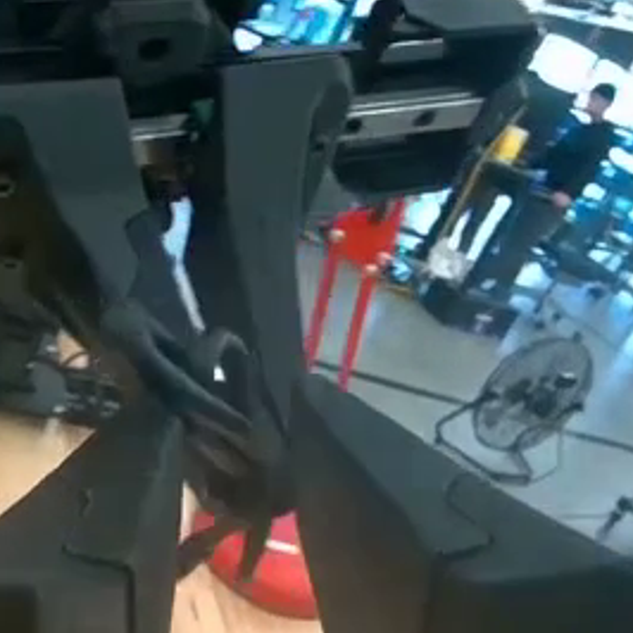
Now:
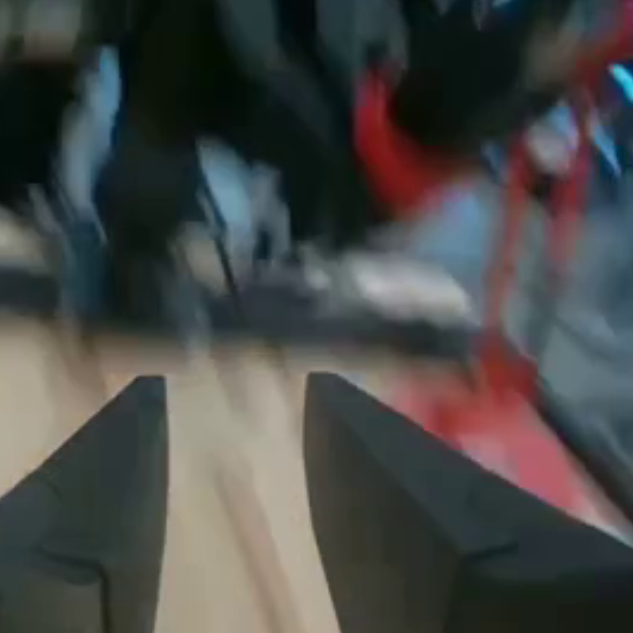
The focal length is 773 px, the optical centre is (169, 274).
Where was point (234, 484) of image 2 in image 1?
hidden
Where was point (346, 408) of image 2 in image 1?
on the gripper
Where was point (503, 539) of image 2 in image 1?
on the gripper
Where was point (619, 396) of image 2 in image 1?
hidden
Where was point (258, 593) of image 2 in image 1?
out of view
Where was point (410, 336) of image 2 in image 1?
hidden
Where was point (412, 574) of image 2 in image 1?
on the gripper
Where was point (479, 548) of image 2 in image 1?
on the gripper
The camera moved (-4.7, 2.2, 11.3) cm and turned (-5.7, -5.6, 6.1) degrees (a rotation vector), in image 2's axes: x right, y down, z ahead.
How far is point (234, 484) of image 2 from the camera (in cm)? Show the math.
Match in image 1: hidden, so can't triangulate
Estimated depth ≈ 50.2 cm
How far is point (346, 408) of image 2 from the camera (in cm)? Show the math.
Match in image 1: it moves with the camera, so can't triangulate
Estimated depth ≈ 9.2 cm
